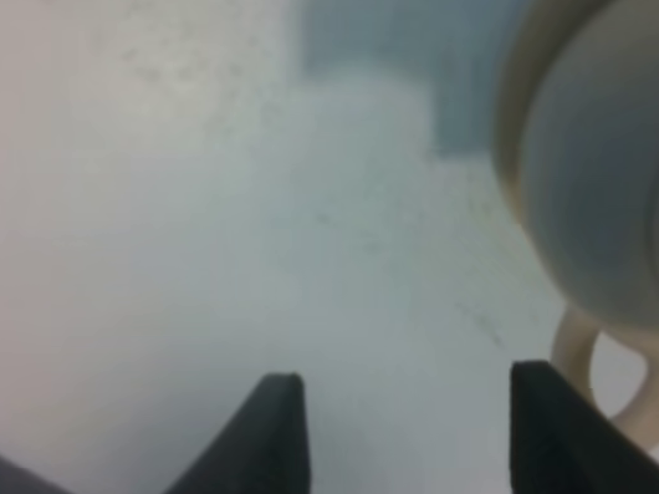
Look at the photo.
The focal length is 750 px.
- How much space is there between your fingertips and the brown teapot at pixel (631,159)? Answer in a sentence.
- I'd put it at 67 mm.
